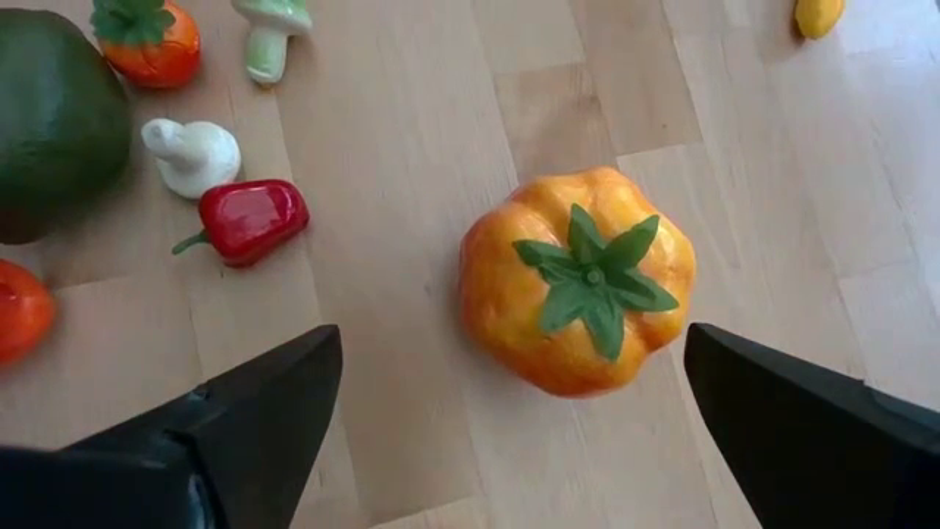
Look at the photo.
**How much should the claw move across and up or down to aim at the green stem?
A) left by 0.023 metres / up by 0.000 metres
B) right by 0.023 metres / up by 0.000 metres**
B) right by 0.023 metres / up by 0.000 metres

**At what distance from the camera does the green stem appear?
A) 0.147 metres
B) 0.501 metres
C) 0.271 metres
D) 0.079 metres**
A) 0.147 metres

